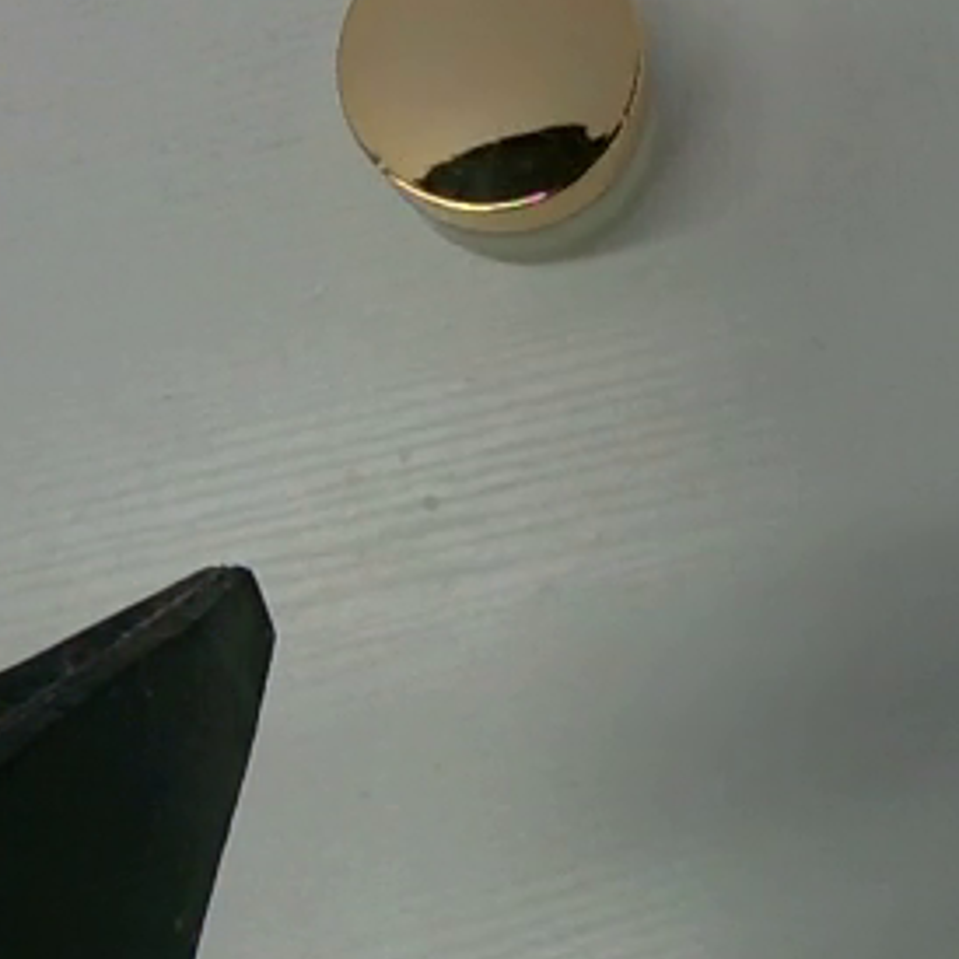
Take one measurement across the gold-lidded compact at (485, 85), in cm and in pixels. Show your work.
Real size ≈ 5.5 cm
Opposite edges: (337, 85), (649, 85)
Apparent size = 649 − 337 = 312 px
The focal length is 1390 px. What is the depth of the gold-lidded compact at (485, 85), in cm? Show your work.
Depth = focal length × real size ÷ apparent size = 1390 × 5.5 ÷ 312 = 24.5 cm
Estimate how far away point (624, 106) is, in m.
0.239
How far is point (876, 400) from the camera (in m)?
0.279
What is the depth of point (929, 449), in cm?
27.8
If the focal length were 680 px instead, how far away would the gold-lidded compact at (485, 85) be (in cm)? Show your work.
Depth = focal length × real size ÷ apparent size = 680 × 5.5 ÷ 312 = 12.0 cm
